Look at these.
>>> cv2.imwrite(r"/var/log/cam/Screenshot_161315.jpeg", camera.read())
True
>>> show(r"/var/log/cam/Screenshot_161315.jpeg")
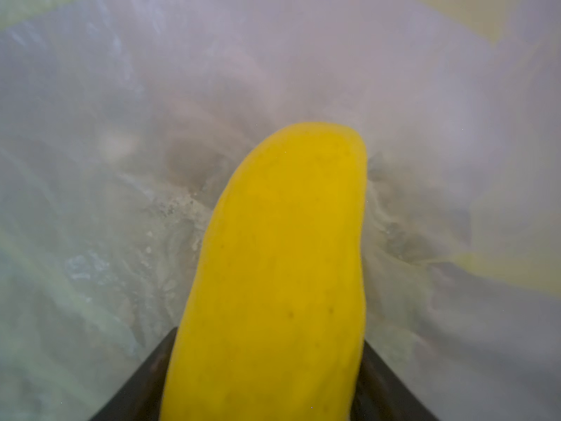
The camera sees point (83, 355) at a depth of 9 centimetres.
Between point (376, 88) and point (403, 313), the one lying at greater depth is point (376, 88).
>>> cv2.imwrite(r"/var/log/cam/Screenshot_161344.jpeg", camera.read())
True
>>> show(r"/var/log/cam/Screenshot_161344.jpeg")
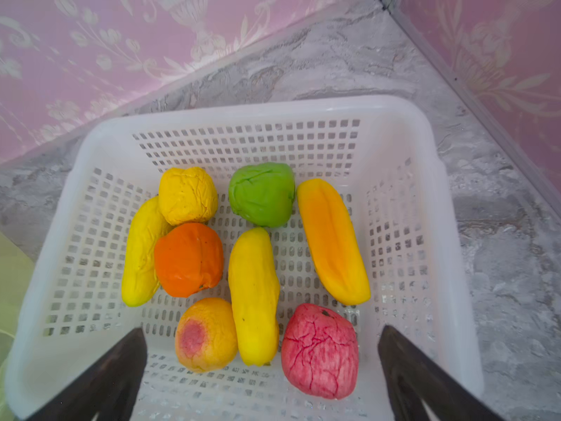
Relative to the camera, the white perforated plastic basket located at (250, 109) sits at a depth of 23 centimetres.
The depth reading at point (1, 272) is 27 centimetres.
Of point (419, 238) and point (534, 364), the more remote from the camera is point (534, 364).
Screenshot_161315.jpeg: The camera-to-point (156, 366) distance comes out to 7 centimetres.
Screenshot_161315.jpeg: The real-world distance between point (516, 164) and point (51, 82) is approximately 24 centimetres.
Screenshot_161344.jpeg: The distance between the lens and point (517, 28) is 29 centimetres.
